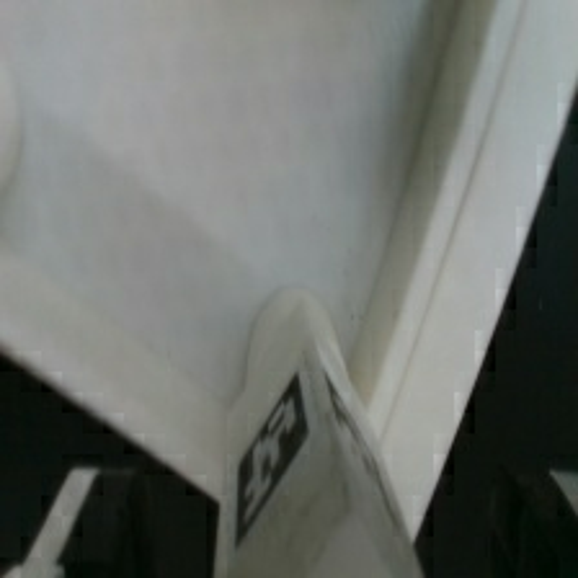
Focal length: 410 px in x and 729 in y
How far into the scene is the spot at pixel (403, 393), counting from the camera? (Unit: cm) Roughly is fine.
13
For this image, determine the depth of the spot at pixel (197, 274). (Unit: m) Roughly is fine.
0.14
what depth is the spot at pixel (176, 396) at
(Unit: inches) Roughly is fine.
5
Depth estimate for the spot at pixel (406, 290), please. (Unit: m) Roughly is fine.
0.12
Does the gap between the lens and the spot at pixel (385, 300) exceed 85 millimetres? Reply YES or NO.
YES
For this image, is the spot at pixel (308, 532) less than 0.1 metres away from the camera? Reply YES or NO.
YES
